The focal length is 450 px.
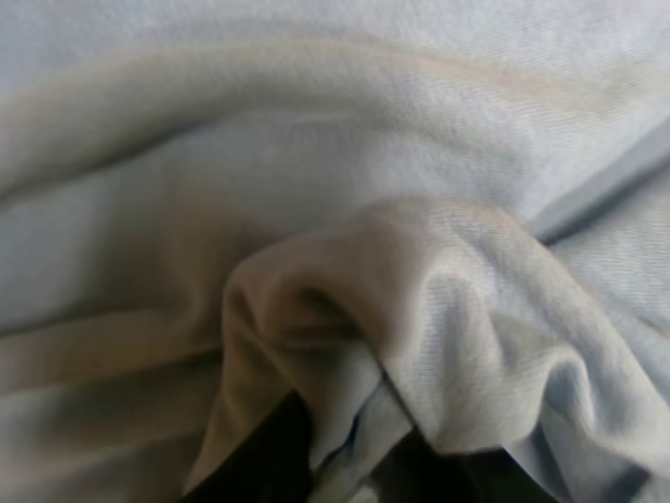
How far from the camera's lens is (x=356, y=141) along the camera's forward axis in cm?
9.9

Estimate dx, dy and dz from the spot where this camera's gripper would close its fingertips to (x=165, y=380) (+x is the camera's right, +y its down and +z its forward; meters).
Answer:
(-0.048, -0.004, 0.015)

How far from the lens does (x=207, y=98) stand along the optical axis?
9.6cm

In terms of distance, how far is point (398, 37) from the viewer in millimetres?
97

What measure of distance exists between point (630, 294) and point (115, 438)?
4.74 inches

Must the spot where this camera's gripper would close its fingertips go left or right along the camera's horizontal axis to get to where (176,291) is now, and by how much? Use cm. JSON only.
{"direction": "left", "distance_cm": 4.5}

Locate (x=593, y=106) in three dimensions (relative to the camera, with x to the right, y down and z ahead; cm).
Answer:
(5.8, -3.3, 9.6)

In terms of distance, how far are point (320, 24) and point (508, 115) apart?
4.4cm

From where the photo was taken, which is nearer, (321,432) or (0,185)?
(321,432)

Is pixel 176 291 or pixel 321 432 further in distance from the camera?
pixel 176 291

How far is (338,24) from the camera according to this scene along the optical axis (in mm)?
97

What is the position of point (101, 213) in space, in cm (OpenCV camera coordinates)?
(-5.2, -0.9, 10.5)

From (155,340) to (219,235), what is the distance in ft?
0.094

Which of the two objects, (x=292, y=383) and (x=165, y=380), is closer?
(x=292, y=383)

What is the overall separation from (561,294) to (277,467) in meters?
0.056

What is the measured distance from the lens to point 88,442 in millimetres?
110

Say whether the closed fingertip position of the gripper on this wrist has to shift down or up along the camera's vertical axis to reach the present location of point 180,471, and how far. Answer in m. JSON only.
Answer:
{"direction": "down", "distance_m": 0.018}

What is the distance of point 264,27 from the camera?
0.316 ft

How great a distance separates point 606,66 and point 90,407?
14.3 centimetres

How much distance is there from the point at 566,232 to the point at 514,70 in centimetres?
3.8

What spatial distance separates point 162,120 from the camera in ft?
0.320

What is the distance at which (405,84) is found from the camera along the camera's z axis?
0.093 m

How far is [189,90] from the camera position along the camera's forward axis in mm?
95

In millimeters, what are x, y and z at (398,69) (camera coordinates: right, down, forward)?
(13, -38, 93)

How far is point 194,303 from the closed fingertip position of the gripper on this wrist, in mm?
48
